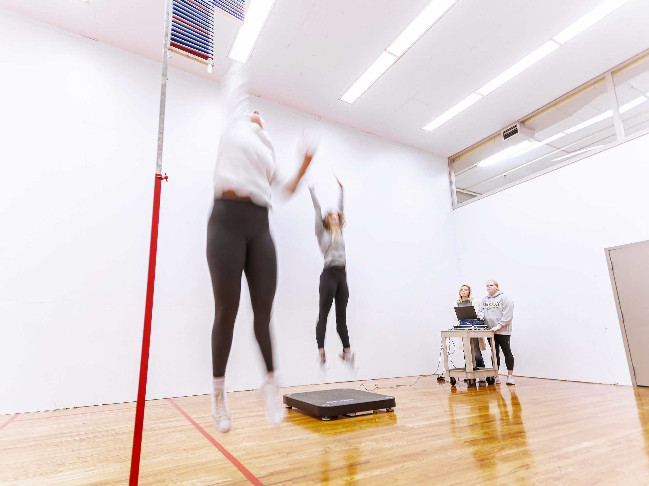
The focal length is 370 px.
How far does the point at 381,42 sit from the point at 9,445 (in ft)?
17.6

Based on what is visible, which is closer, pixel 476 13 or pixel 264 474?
pixel 264 474

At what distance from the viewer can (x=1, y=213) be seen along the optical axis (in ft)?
12.9

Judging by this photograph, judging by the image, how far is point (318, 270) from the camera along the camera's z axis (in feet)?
18.4

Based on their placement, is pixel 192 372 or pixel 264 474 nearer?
pixel 264 474

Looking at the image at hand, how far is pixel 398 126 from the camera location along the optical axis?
667 centimetres

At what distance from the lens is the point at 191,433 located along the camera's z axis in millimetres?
2671

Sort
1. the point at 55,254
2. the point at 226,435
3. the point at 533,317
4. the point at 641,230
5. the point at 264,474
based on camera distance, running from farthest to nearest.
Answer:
the point at 533,317 > the point at 641,230 > the point at 55,254 > the point at 226,435 > the point at 264,474

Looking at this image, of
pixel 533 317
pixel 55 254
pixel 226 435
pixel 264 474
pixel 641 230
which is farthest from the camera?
pixel 533 317

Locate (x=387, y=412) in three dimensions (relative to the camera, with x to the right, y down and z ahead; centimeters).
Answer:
(57, 151, 332)

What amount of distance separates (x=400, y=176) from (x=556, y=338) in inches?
146

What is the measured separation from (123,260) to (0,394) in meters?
1.66

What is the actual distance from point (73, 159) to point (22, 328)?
1933 mm

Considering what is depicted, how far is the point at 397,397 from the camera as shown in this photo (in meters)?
4.15

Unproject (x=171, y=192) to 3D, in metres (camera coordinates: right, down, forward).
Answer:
(-1.97, -0.65, 4.83)

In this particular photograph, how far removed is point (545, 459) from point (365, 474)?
99cm

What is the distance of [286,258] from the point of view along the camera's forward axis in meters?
5.46

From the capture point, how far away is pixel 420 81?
551 cm

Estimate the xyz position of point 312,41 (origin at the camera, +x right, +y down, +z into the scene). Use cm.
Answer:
(-15, -259, 481)

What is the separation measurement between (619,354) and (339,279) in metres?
4.22

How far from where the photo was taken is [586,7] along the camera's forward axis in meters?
4.37

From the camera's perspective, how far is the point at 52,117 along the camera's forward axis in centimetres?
439

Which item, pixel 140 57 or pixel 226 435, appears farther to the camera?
pixel 140 57
